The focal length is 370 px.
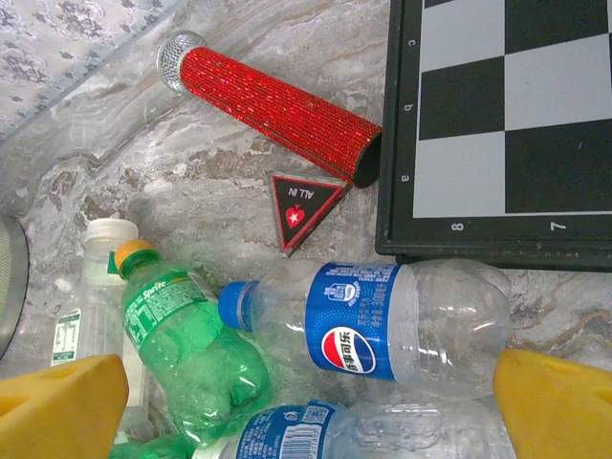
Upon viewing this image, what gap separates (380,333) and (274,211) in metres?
0.136

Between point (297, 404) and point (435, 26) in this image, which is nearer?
point (435, 26)

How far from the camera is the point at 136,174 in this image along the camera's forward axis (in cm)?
36.9

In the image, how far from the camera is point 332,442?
169mm

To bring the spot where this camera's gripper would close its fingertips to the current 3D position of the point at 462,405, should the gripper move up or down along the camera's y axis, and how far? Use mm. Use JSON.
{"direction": "down", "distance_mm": 41}

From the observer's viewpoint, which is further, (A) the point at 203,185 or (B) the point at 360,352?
(A) the point at 203,185

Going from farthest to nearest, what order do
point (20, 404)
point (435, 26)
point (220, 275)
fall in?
point (220, 275)
point (435, 26)
point (20, 404)

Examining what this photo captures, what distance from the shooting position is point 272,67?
31.0cm

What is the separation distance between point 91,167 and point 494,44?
404mm

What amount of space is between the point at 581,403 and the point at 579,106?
143mm

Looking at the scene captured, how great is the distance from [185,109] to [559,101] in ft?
0.992

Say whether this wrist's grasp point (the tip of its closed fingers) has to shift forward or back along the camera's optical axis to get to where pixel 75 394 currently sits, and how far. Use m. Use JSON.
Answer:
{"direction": "back", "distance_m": 0.018}

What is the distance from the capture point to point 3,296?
402 millimetres

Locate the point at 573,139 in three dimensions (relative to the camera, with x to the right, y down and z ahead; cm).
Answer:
(11.3, -3.9, 15.7)

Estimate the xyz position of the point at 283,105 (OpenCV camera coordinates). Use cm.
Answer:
(-1.6, -8.1, 24.3)

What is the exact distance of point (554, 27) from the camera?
17.1 centimetres

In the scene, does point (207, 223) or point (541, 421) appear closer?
point (541, 421)

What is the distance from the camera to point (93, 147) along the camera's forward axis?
16.46 inches

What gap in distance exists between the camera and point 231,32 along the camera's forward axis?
0.345 m

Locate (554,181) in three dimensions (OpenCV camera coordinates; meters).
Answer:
(0.105, -0.021, 0.158)

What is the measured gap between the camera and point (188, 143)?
1.116 feet

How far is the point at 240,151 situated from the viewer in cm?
30.7

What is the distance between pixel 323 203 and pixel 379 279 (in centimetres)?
9.0

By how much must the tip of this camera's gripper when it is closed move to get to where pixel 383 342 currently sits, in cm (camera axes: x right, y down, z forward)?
(3.2, 1.3, 6.7)

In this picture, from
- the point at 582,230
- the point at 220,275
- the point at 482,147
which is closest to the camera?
the point at 582,230

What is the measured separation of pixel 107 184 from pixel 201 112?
136 millimetres

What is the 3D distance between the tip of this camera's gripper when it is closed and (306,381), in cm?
15.5
